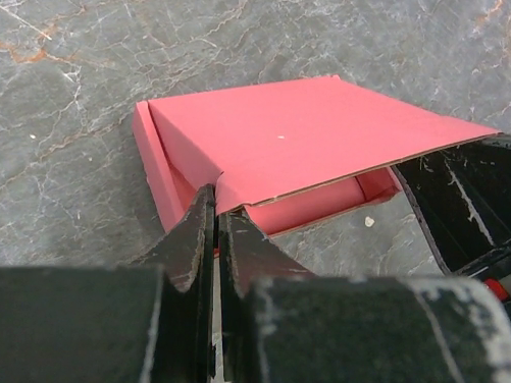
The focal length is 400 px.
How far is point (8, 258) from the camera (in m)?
0.173
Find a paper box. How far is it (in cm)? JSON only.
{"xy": [300, 152], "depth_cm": 14.5}
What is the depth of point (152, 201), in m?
0.205
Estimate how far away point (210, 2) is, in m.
0.264
